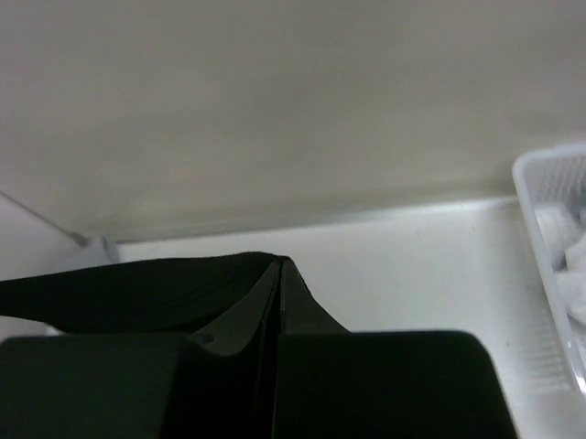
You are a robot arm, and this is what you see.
Between pixel column 302, row 249 and pixel column 435, row 275, which is at greater depth? -> pixel column 302, row 249
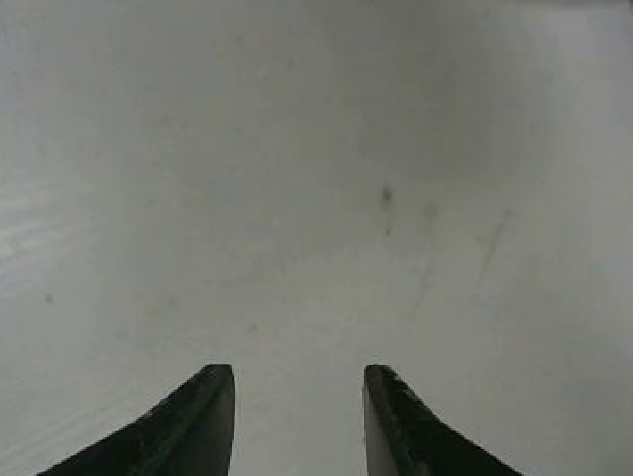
Between pixel column 316, row 131 and pixel column 193, row 316, which is at greater depth? -> pixel column 316, row 131
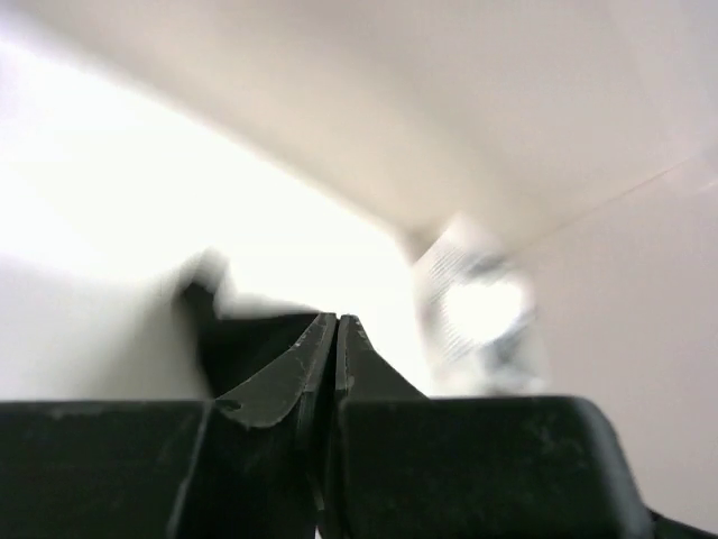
Between pixel column 417, row 136 and pixel column 66, row 270, which is at greater depth? -> pixel column 417, row 136
